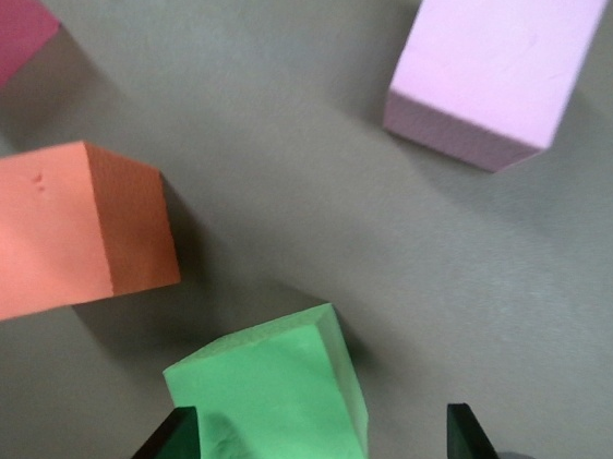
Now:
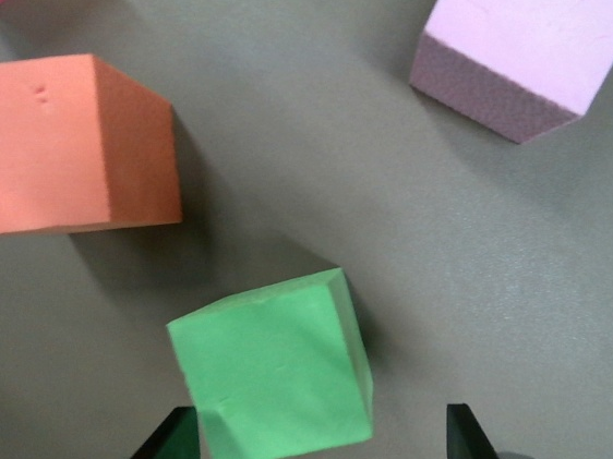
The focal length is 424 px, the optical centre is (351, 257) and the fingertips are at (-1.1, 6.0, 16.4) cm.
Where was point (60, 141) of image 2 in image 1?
[60, 225]
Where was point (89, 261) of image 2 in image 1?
[93, 328]
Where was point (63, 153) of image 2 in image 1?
[64, 236]
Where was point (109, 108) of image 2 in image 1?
[104, 188]
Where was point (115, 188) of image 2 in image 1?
[115, 263]
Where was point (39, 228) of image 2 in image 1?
[47, 309]
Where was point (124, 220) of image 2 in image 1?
[126, 291]
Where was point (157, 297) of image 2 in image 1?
[159, 353]
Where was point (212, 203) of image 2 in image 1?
[207, 259]
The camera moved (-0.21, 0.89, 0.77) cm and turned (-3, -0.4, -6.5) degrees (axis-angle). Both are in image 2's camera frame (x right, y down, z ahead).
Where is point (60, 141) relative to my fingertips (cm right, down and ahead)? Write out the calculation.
Same point in image 1: (60, 225)
Lens distortion: small
Corrected for the turn = (60, 225) rotated by (3, 0.4, 6.5) degrees = (69, 170)
Parallax in y = 170 - 141 = 29 px
Pixels from centre = 170 - 257 = -87 px
Depth = (focal length * move down - pixels from centre * move ahead) / parallax = (424 * 0.89 - (-87) * 0.77) / 29 = (377.36 - (-66.99)) / 29 = 444.35 / 29 = 15.3 cm
Right of the camera = (x - centre x) * depth / focal length = (60 - 351) * 15.3 / 424 = -10.5 cm
Down from the camera = (y - centre y) * depth / focal length = (141 - 257) * 15.3 / 424 = -4.2 cm
From the fingertips = (right, down, depth) - fingertips = (-10.5, -4.2, 15.3) - (-1.1, 6.0, 16.4) = (-9.4, -10.2, -1.1) cm
Would the fingertips close on that exact spot? no
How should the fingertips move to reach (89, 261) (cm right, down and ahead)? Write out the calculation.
Same point in image 1: (93, 328)
Lens distortion: small, but there's too little parallax to triangulate reliably
Depth ~ 20.9 cm
Right of the camera = (x - centre x) * depth / focal length = (89 - 351) * 20.9 / 424 = -12.9 cm
Down from the camera = (y - centre y) * depth / focal length = (261 - 257) * 20.9 / 424 = 0.2 cm
From the fingertips = (right, down, depth) - fingertips = (-12.9, 0.2, 20.9) - (-1.1, 6.0, 16.4) = (-11.8, -5.8, 4.5) cm
Would the fingertips close on that exact spot? no
